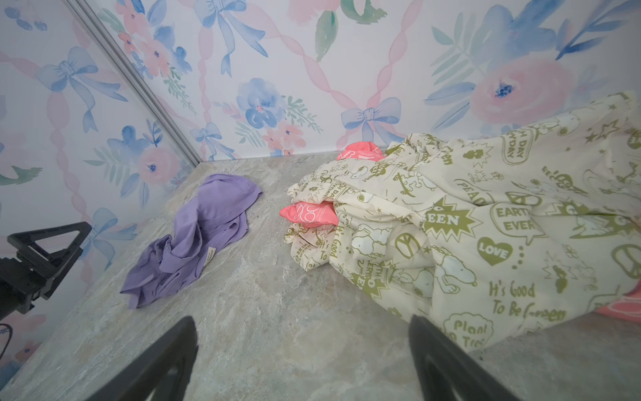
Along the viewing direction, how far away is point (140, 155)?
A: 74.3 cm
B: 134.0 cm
A: 74.3 cm
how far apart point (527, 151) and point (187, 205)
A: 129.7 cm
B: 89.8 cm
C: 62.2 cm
C: 62.2 cm
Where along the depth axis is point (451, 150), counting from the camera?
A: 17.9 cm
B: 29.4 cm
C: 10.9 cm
B: 29.4 cm
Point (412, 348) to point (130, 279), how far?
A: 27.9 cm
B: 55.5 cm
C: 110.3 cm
B: 55.5 cm
